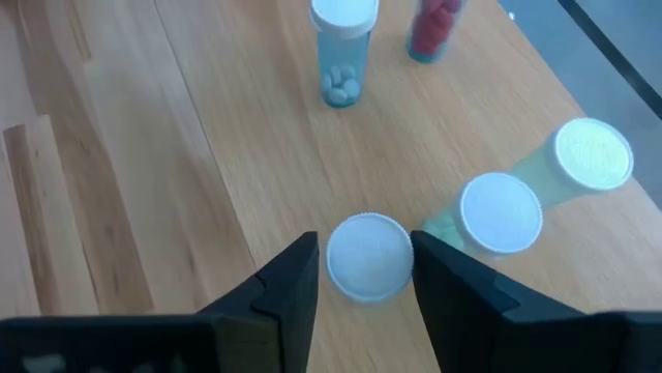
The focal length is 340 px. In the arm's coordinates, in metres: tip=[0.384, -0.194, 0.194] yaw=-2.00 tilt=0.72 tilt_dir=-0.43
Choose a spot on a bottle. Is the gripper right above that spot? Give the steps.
Bottle: pixel (370, 256)
Going straight down, the gripper lands at: (370, 243)
Offset right in the image ~ -0.002 m
Offset up in the image ~ -0.006 m
Image right, in the arm's axes = (cos(yaw), sin(yaw)) = (cos(-2.00), sin(-2.00)) = (-0.416, -0.909)
Image up, in the arm's axes = (-sin(yaw), cos(yaw)) = (0.909, -0.416)
Move = offset right * image right + offset up * image up = -0.002 * (-0.416, -0.909) + (-0.006) * (0.909, -0.416) = (-0.005, 0.004) m
Goal = tip + move = (0.384, -0.194) + (-0.005, 0.004) = (0.379, -0.190) m
Distance to move = sqrt((-0.005)**2 + 0.004**2) = 0.006 m
Lined up (within 0.02 m)? 0.006 < 0.02, so yes
